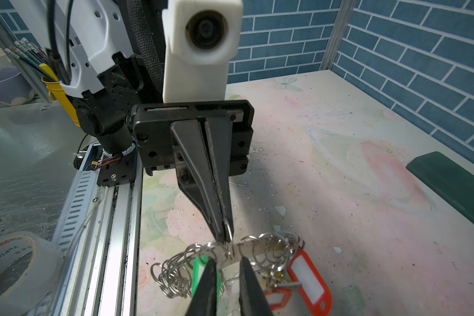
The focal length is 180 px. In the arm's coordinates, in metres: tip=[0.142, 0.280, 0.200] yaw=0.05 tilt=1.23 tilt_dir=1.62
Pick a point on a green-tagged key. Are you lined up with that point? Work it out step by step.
Green-tagged key: at (199, 263)
Where the gripper would land if lowered straight down: (224, 314)
Offset right in the picture ≈ -0.015 m
Offset up in the picture ≈ 0.005 m
Picture right, in the arm's axes = (cos(yaw), sin(yaw)) = (cos(0.05), sin(0.05)) = (0.999, 0.050)
Picture up, in the arm's axes = (-sin(yaw), cos(yaw)) = (-0.050, 0.999)
Move = offset right × picture right + offset up × picture up = -0.015 × (0.999, 0.050) + 0.005 × (-0.050, 0.999) = (-0.015, 0.004) m
Goal = tip + move = (0.142, 0.280) + (-0.015, 0.004) = (0.127, 0.284) m
Distance to move = √((-0.015)² + 0.004²) = 0.016 m
Lined up (within 0.02 m)? 0.016 < 0.02, so yes
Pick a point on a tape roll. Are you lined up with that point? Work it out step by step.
Tape roll: at (46, 257)
Where the gripper would land if lowered straight down: (224, 314)
Offset right in the picture ≈ -0.246 m
Offset up in the picture ≈ 0.058 m
Picture right, in the arm's axes = (cos(yaw), sin(yaw)) = (cos(0.05), sin(0.05)) = (0.999, 0.050)
Picture up, in the arm's axes = (-sin(yaw), cos(yaw)) = (-0.050, 0.999)
Move = offset right × picture right + offset up × picture up = -0.246 × (0.999, 0.050) + 0.058 × (-0.050, 0.999) = (-0.249, 0.046) m
Goal = tip + move = (0.142, 0.280) + (-0.249, 0.046) = (-0.107, 0.326) m
Distance to move = √((-0.249)² + 0.046²) = 0.253 m
Lined up (within 0.02 m)? 0.253 ≥ 0.02, so no
